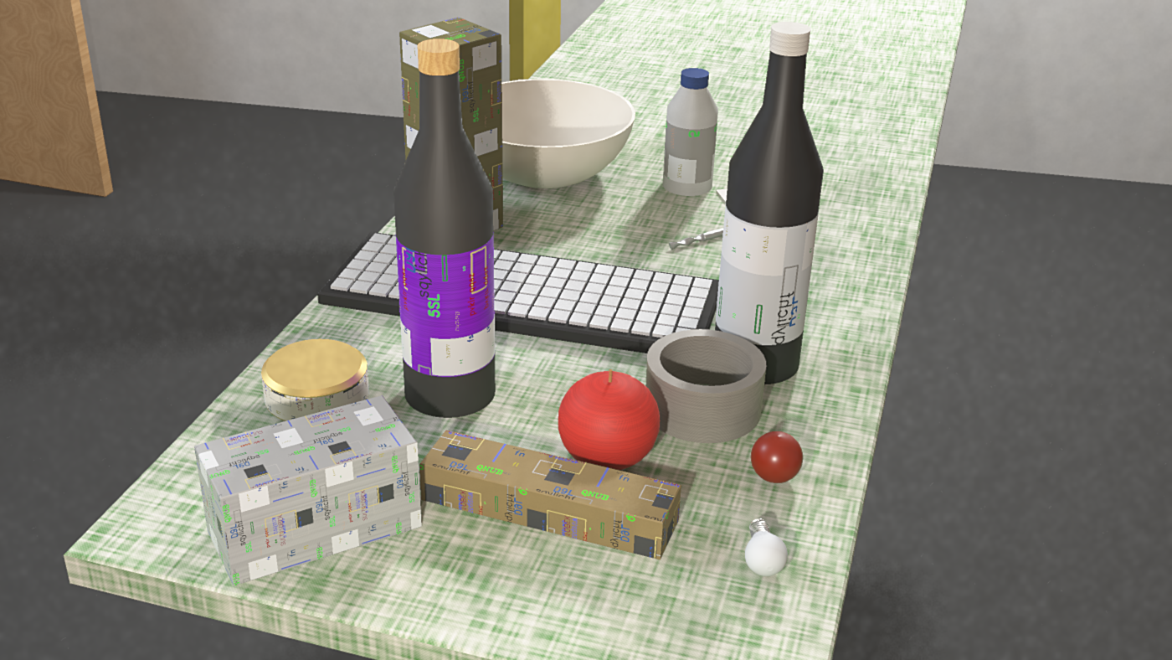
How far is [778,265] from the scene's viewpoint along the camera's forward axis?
1088 mm

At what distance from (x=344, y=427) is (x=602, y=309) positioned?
0.338 m

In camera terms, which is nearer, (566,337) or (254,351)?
(566,337)

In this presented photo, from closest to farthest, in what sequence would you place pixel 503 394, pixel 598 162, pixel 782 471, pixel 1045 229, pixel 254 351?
pixel 782 471 → pixel 503 394 → pixel 598 162 → pixel 254 351 → pixel 1045 229

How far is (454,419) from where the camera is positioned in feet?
3.587

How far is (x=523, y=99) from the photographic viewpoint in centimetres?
155.6

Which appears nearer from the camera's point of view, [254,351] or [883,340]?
[883,340]

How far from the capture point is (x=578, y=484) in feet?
3.173

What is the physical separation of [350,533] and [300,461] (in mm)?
68

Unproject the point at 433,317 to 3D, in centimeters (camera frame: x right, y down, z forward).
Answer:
(-11.9, -1.0, 104.6)

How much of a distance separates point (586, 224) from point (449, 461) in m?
0.474

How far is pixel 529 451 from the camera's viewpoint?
39.38 inches

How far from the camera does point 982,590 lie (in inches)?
85.49

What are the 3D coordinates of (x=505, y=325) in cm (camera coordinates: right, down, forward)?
(-7.3, -0.4, 120.5)

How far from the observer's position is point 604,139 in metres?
1.409

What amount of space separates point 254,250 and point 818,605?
2409mm

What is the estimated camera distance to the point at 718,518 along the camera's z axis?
3.258ft
